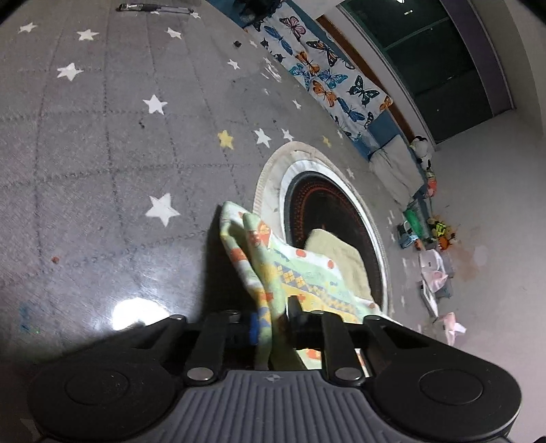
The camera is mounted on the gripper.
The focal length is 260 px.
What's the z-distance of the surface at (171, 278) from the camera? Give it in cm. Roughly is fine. 15 cm, roughly.
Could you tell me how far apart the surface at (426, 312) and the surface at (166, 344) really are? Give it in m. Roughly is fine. About 0.70 m, straight-line.
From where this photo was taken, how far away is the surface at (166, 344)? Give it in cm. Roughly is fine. Approximately 7 cm.
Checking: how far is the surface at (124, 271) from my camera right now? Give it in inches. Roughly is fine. 5 in from the camera.
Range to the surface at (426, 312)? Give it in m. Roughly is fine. I'd say 0.59 m.
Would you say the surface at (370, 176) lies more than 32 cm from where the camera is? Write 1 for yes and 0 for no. 1
